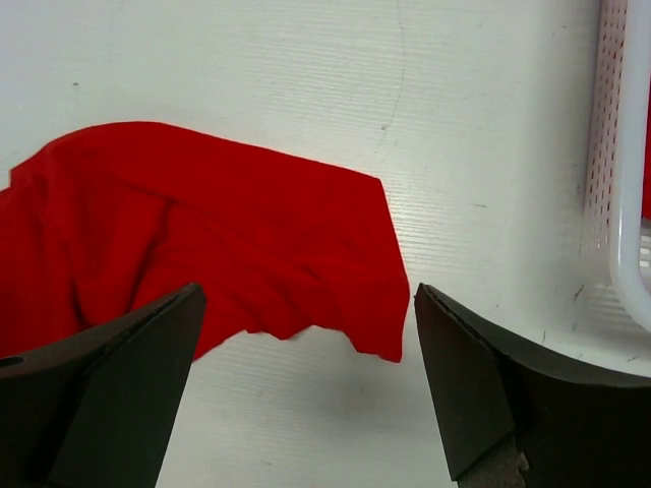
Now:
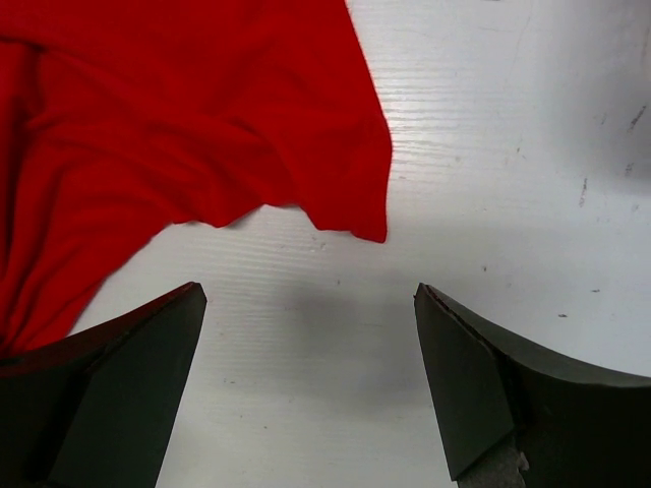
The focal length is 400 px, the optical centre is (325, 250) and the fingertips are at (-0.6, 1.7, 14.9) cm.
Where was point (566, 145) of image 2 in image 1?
[531, 306]
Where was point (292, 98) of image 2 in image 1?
[343, 253]
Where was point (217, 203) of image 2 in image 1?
[281, 321]
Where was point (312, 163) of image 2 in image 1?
[352, 300]
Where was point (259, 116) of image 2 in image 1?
[319, 264]
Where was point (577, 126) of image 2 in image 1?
[538, 293]
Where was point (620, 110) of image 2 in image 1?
[567, 286]
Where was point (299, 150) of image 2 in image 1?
[344, 290]
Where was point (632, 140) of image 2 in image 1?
[576, 308]
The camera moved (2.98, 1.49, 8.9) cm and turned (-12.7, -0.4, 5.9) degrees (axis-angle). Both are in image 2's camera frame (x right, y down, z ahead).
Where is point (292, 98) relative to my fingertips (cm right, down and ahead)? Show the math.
Match in image 1: (343, 253)
Lens distortion: small
With the camera's turn undone = (343, 253) rotated by (12.7, 0.4, -5.9) degrees = (342, 161)
Parallax in y = 161 - 98 = 63 px
Pixels from centre = 161 - 250 = -89 px
Depth = (focal length * move down - pixels from centre * move ahead) / parallax = (400 * 1.49 - (-89) * 8.9) / 63 = (596 - (-792.1)) / 63 = 1388.1 / 63 = 22.0 cm
Right of the camera = (x - centre x) * depth / focal length = (292 - 325) * 22.0 / 400 = -1.8 cm
Down from the camera = (y - centre y) * depth / focal length = (98 - 250) * 22.0 / 400 = -8.4 cm
From the fingertips = (right, down, depth) - fingertips = (-1.8, -8.4, 22.0) - (-0.6, 1.7, 14.9) = (-1.2, -10.1, 7.1) cm
Would the fingertips close on that exact spot? no
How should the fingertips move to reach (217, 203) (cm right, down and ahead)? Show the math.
Match in image 1: (281, 321)
Lens distortion: small
With the camera's turn undone = (281, 321) rotated by (12.7, 0.4, -5.9) degrees = (287, 236)
Parallax in x = 287 - 217 = 70 px
Pixels from centre = 287 - 325 = -38 px
Depth = (focal length * move right - pixels from centre * move ahead) / parallax = (400 * 2.98 - (-38) * 8.9) / 70 = (1192 - (-338.2)) / 70 = 1530.2 / 70 = 21.9 cm
Right of the camera = (x - centre x) * depth / focal length = (217 - 325) * 21.9 / 400 = -5.9 cm
Down from the camera = (y - centre y) * depth / focal length = (203 - 250) * 21.9 / 400 = -2.6 cm
From the fingertips = (right, down, depth) - fingertips = (-5.9, -2.6, 21.9) - (-0.6, 1.7, 14.9) = (-5.3, -4.3, 7.0) cm
Would the fingertips close on that exact spot? no
